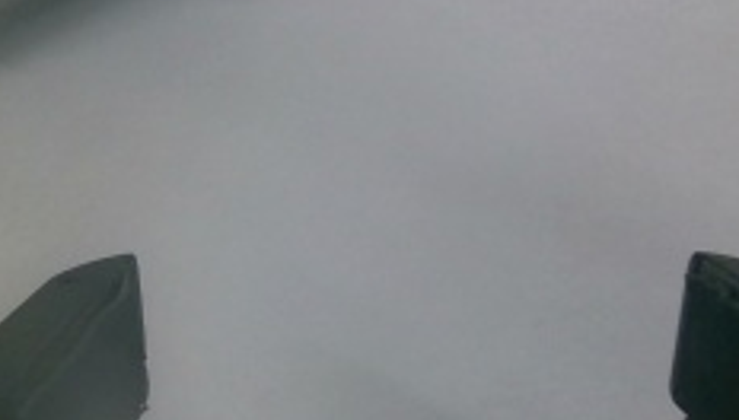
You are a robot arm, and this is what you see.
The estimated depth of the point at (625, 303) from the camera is 16.1 cm.
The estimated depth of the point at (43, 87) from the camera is 24.7 cm.
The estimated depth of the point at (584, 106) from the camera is 20.5 cm.
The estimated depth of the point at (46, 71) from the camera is 25.3 cm.
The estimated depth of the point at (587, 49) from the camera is 22.1 cm.
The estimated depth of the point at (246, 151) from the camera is 21.0 cm.
